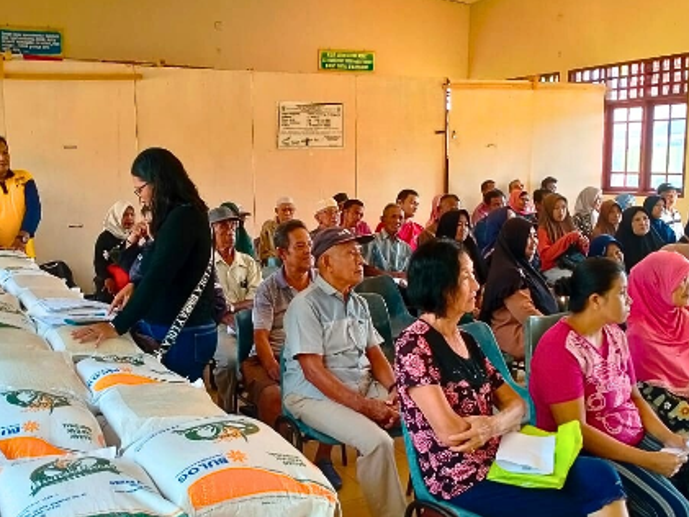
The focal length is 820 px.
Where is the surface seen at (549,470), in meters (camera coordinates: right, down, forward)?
(0.52, 0.54, 2.11)

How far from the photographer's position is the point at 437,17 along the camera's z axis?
12381 mm

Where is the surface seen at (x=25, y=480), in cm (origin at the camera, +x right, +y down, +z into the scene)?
(-59, 41, 147)

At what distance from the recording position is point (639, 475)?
2.43m

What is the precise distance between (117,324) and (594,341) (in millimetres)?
1524

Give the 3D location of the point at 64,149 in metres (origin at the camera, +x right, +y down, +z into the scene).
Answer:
(-2.51, -0.98, 7.22)

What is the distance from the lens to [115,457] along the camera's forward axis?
1.68 meters

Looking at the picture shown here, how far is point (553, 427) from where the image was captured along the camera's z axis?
249cm

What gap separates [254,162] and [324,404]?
5.58m

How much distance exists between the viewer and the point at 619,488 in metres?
2.12

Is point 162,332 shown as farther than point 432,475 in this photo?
Yes

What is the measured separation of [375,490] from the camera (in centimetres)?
272

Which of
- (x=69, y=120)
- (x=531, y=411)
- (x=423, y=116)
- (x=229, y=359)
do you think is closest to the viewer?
(x=531, y=411)

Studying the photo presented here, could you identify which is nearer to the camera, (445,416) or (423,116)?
(445,416)

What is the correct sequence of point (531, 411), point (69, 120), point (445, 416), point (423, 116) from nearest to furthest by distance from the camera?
point (445, 416), point (531, 411), point (69, 120), point (423, 116)

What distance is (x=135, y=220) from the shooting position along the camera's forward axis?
21.2 ft

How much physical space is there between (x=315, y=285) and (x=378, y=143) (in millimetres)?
5885

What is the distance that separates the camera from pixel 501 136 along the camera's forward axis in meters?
9.43

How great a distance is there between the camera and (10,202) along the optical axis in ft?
16.4

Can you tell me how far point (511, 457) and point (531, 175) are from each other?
7.85 m

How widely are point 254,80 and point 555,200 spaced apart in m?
3.28

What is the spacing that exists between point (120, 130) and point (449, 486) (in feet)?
19.7
